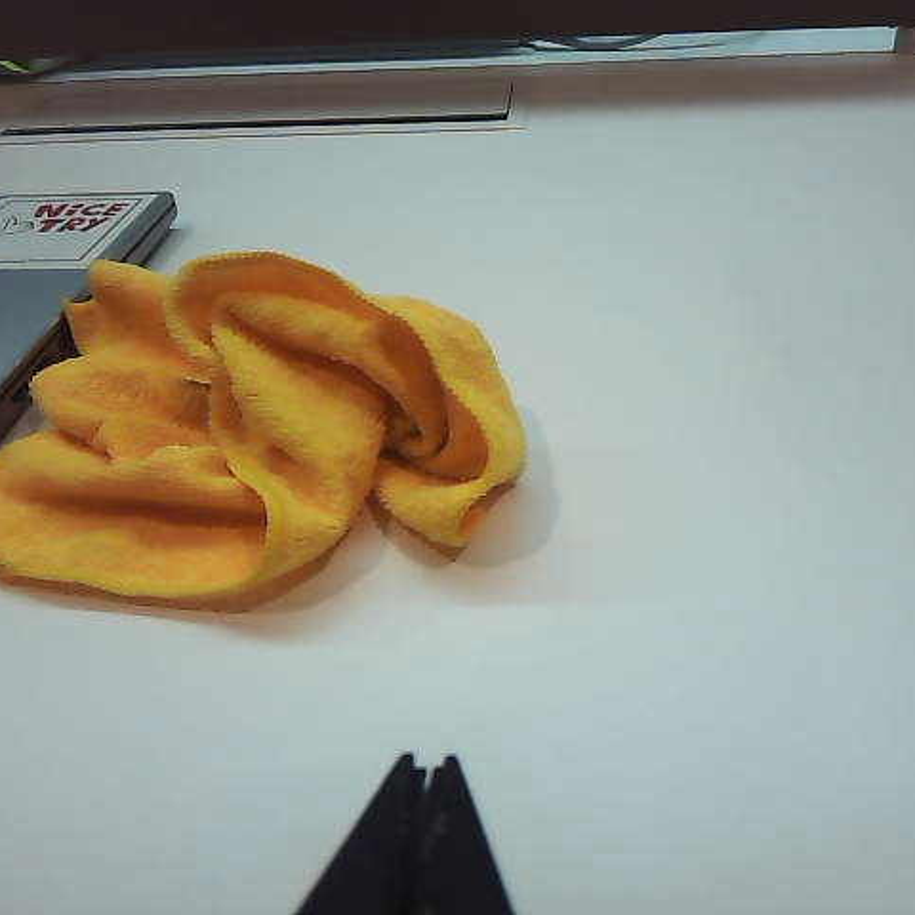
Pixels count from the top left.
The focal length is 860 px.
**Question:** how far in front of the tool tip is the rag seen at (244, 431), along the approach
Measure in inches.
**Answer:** 7.4

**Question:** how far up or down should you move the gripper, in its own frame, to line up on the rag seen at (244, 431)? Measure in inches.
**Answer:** down 2.5

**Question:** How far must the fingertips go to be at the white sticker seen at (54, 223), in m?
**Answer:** 0.447

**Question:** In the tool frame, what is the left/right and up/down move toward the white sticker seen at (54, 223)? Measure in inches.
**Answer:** left 9.2, down 2.0

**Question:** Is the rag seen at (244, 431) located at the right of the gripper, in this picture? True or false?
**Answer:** false

